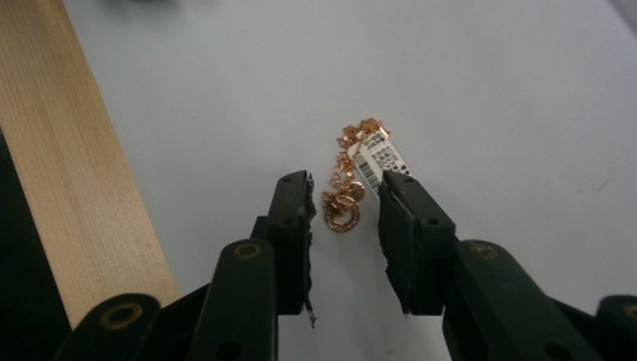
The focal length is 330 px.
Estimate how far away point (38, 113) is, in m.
0.148
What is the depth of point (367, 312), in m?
0.114
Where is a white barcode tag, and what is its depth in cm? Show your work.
Location: (379, 158)
Endpoints: (360, 174), (396, 150)
Size in the image = √((396 − 360)² + (174 − 150)²) = 43 px
True size ≈ 1.6 cm
Distance = focal length × true size ÷ size in the image = 330 × 1.6 ÷ 43 = 12.3 cm
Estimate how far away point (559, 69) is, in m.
0.124
